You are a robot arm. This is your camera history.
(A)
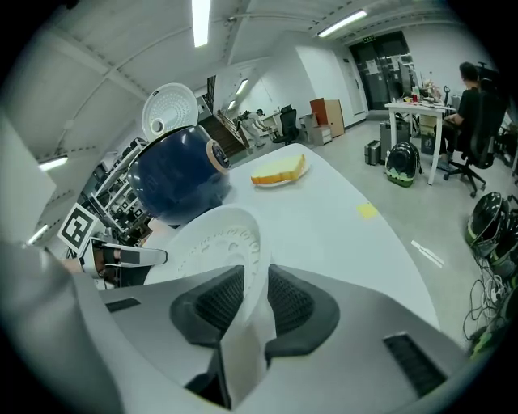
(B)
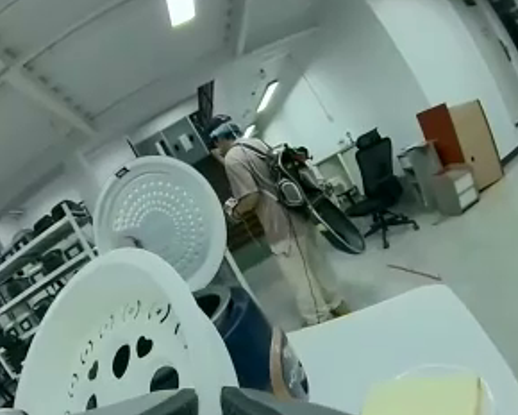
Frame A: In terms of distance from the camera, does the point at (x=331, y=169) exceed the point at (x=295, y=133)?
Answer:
No
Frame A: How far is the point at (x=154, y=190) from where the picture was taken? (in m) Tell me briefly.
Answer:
About 0.23 m from the camera.
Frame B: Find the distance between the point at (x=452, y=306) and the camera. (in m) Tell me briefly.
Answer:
0.41 m or so.
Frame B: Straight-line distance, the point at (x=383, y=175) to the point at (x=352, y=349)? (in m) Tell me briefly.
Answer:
Around 2.70 m, point to point.
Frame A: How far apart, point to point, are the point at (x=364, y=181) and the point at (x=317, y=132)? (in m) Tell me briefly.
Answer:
roughly 1.78 m
